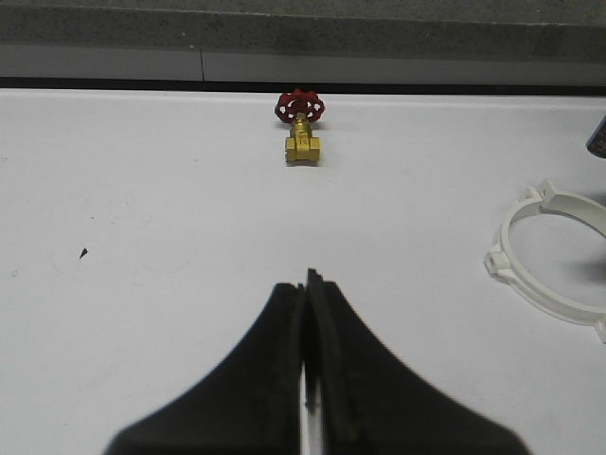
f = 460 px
How far off is the surface at (123, 41) from whoever took this picture (centimetres)? A rough figure will do.
approximately 49 cm
Checking: how far is the surface at (452, 61) from my camera right now (centimetres)? A rough figure will do.
approximately 54 cm
Tell me the distance from the viewpoint to the surface at (501, 60). [centimetres] A rough figure will do.
approximately 54 cm
